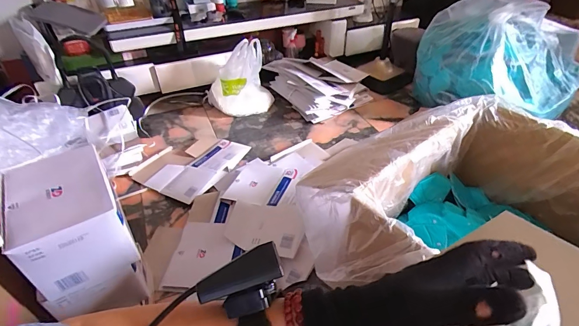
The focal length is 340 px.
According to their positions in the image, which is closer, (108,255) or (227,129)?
(108,255)

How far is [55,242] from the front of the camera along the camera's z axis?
63.5 cm

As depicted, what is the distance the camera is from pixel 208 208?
1.319 meters

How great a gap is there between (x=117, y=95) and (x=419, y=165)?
1456 mm

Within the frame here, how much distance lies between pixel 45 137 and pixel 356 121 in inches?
55.87

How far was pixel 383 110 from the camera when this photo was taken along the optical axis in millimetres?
1908

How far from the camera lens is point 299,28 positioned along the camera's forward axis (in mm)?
2054

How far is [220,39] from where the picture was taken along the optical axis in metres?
1.822

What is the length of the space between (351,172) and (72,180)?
60.4 cm

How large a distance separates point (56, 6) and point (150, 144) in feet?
2.806

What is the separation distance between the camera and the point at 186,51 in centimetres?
177.7

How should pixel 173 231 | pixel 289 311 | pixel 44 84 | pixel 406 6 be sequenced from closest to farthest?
pixel 289 311
pixel 173 231
pixel 44 84
pixel 406 6

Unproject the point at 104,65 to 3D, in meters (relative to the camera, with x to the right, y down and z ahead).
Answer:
(-0.922, -0.485, 1.698)

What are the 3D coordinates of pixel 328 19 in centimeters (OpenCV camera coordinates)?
(23.5, -86.9, 206.3)

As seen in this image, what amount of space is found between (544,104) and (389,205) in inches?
51.69

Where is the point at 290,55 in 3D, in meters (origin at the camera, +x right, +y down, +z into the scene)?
(0.006, -0.677, 2.138)

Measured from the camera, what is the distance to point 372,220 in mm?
628

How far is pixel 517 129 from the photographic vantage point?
2.854 feet

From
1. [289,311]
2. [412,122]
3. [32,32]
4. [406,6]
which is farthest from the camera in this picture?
[406,6]

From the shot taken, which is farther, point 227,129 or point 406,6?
point 406,6

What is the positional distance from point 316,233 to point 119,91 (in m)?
1.378

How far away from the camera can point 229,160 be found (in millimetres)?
1512

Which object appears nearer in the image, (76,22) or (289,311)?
(289,311)
